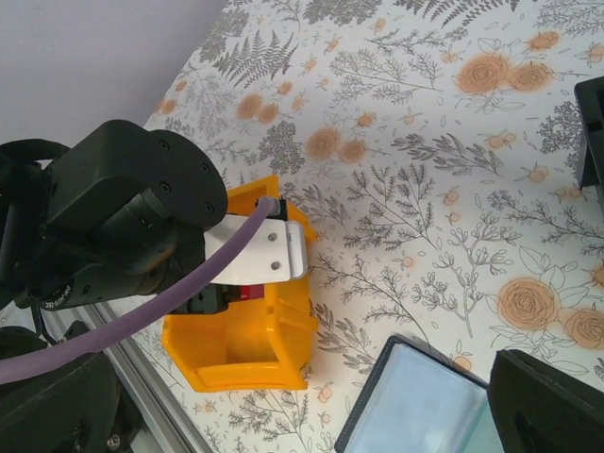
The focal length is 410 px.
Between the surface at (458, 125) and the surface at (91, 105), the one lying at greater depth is the surface at (91, 105).
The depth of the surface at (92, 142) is 7 in.
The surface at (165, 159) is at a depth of 8 in.
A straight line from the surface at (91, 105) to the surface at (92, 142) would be 21 in long.
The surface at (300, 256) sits 11 in from the camera.
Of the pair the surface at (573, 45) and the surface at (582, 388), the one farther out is the surface at (573, 45).
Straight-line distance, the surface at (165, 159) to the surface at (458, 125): 11 in.
